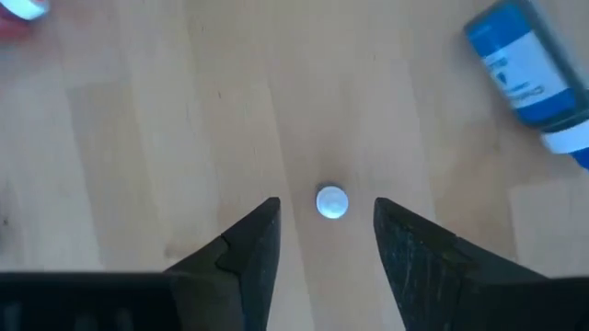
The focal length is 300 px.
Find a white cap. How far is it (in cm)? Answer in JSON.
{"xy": [330, 201], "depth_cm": 16.8}
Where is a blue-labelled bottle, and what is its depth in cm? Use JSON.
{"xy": [528, 69], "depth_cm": 16.3}
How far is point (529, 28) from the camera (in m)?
0.158
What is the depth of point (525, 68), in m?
0.163
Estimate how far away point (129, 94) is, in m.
0.205
